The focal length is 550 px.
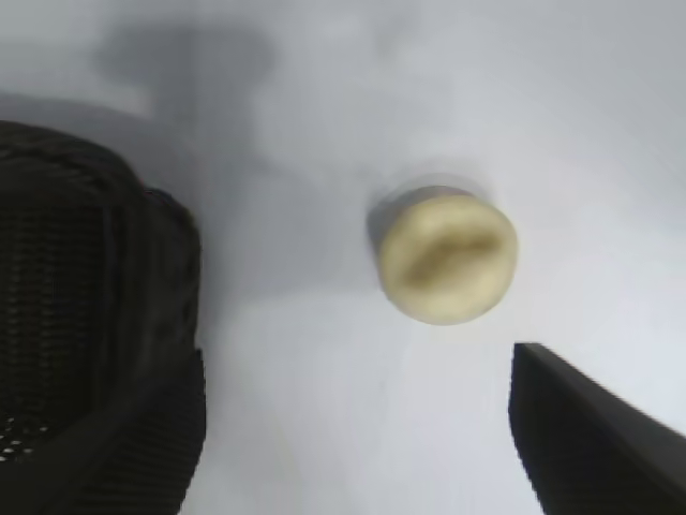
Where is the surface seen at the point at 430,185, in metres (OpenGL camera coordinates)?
(0.041, 0.030, -0.269)

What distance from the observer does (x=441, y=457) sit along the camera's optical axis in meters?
0.266

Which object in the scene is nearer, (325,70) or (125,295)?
(125,295)

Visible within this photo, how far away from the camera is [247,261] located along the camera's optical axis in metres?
0.284

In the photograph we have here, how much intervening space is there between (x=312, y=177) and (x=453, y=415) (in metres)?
0.136

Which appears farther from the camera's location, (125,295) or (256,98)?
(256,98)

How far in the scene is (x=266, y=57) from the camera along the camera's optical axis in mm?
284

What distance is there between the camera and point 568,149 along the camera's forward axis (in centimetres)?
25.9

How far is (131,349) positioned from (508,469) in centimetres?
18.0

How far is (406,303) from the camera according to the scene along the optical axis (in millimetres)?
228

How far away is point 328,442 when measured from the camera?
275 mm

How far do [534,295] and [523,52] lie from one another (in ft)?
0.380

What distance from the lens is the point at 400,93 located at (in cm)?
27.2

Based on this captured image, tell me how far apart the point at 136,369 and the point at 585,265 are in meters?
0.198

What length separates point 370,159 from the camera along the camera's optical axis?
274mm

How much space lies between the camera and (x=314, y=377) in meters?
0.277

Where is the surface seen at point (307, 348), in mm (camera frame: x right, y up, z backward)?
(-20, -52, -278)

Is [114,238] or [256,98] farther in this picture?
[256,98]

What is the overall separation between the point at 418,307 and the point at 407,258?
0.022 meters

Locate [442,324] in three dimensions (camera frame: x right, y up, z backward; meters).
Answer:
(0.040, -0.033, -0.232)
